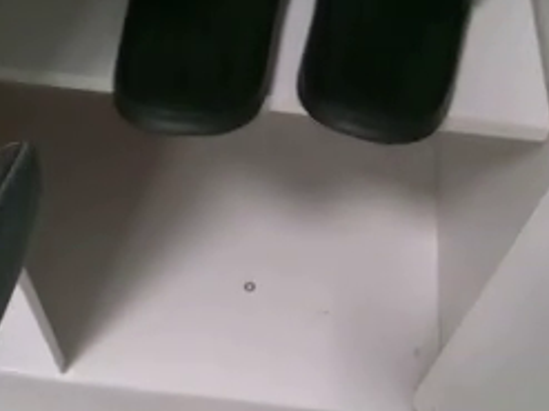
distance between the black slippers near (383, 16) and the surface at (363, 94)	4.4 cm.
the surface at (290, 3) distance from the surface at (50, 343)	26.5 cm.
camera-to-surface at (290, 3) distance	35.7 cm.
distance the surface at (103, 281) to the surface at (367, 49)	26.7 cm.
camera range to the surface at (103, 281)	50.3 cm.
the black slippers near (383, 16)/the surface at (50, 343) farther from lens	The surface at (50, 343).
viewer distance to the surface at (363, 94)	32.0 cm.
